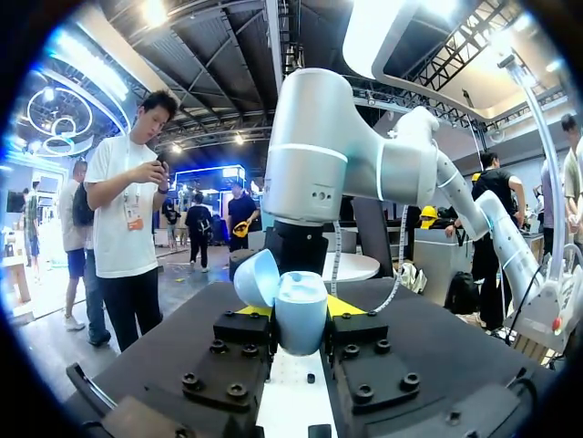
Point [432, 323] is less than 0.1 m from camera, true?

no

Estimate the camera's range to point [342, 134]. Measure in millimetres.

Looks like 188 mm.

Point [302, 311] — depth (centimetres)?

The camera is 8.7 cm from point [302, 311].

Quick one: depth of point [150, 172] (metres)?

I'd estimate 0.560 m.

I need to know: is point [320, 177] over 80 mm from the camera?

yes

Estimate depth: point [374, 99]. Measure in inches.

Approximately 118.8 in.

